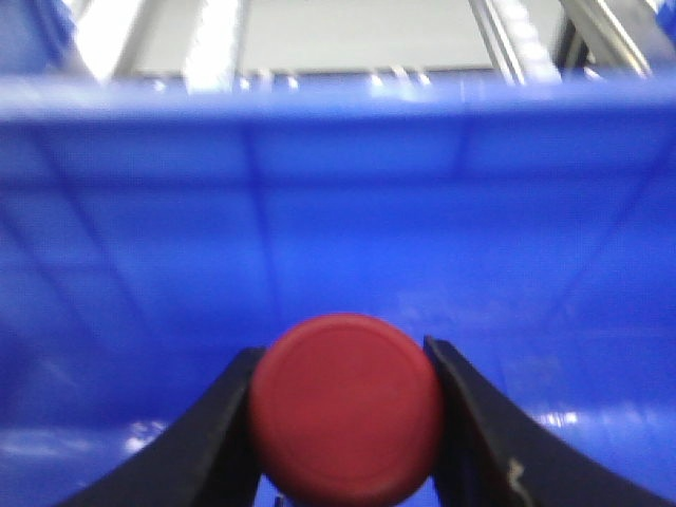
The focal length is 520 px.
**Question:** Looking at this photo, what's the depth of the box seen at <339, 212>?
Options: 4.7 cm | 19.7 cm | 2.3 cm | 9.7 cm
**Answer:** 19.7 cm

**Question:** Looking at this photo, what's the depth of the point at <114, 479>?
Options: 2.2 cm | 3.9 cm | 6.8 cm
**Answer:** 6.8 cm

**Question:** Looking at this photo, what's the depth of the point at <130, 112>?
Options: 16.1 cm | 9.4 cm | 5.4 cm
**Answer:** 16.1 cm

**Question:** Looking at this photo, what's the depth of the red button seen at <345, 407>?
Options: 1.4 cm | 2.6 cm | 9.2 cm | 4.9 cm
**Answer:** 9.2 cm

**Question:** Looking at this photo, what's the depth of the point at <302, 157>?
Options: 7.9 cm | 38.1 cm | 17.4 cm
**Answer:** 17.4 cm

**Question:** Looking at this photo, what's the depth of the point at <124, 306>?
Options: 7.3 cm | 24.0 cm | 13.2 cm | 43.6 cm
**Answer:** 24.0 cm

